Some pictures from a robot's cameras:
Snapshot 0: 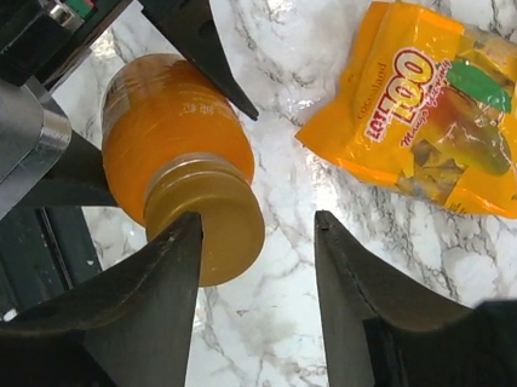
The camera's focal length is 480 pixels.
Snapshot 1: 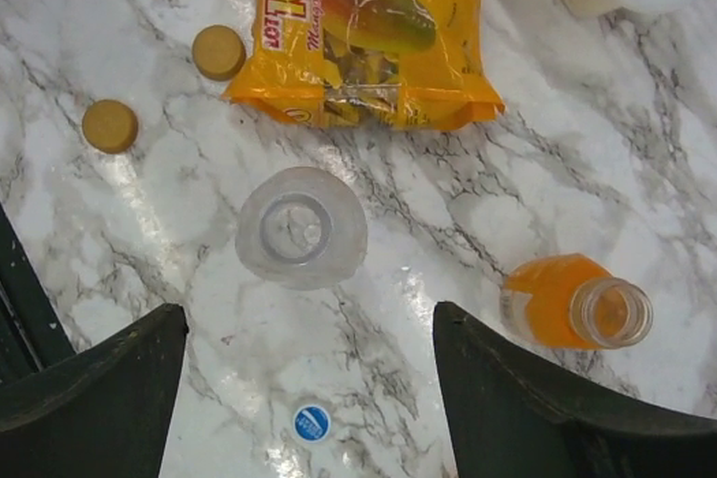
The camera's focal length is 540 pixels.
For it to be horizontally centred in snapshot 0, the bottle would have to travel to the right.
